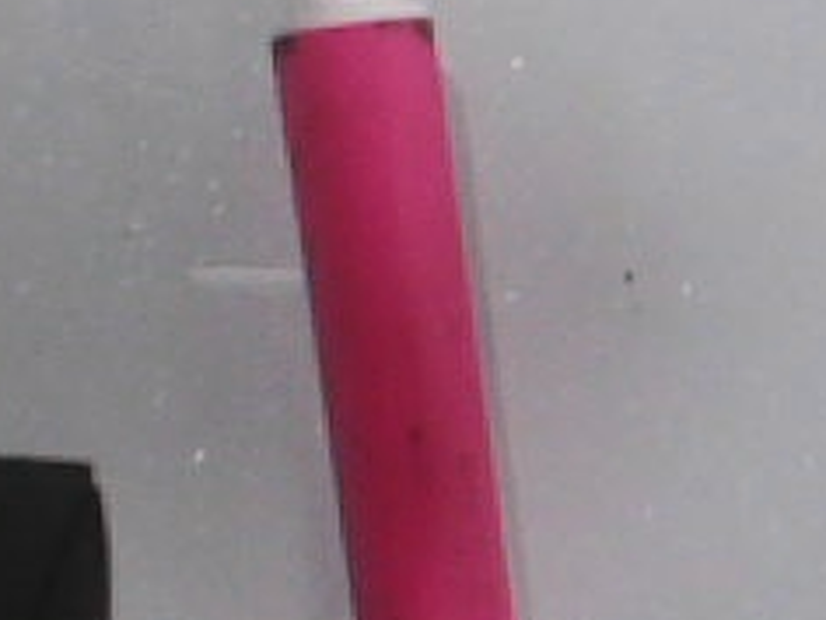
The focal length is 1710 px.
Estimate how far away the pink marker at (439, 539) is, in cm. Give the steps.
True size ≈ 1.5 cm
Opposite edges: (348, 553), (501, 531)
Apparent size = √((501 - 348)² + (553 - 531)²) = 155 px
Depth = focal length · true size / apparent size = 1710 · 1.5 / 155 = 16.5 cm
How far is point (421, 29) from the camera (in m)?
0.163
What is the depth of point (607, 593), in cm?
17.2
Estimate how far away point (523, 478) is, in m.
0.172
